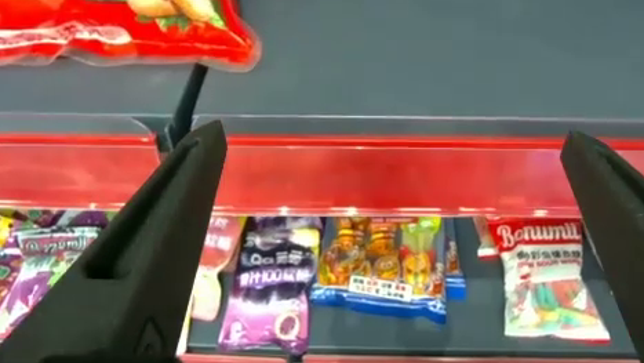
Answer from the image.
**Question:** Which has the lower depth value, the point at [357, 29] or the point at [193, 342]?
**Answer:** point at [357, 29]

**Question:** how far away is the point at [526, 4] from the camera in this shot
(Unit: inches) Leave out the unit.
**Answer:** 8.6

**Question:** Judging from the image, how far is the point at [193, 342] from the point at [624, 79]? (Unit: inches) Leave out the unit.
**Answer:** 18.4

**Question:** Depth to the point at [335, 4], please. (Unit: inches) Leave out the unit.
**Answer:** 9.0

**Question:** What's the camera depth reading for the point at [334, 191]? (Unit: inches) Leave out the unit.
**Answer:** 7.4

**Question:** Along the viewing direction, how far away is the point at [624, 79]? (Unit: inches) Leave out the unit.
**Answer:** 7.1

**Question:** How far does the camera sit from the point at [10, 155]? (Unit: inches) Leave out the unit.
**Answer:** 7.9

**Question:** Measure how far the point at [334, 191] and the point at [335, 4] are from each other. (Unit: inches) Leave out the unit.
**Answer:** 4.1

